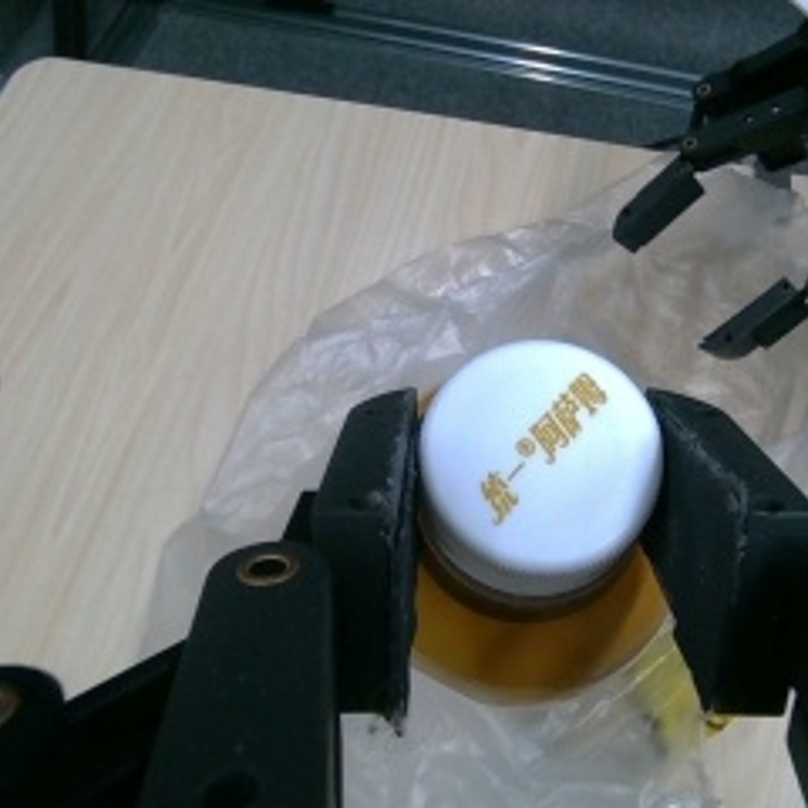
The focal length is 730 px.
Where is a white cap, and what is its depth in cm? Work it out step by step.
Position in the image: (540, 439)
Endpoints: (542, 341), (542, 597)
Span in pixels = 597 - 341 = 256 px
Real span ≈ 3.3 cm
Distance from the camera = focal length × real span / span in pixels = 730 × 3.3 / 256 = 9.4 cm
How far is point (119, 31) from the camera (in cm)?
144.0
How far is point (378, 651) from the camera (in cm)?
7.6
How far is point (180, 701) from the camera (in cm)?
5.3
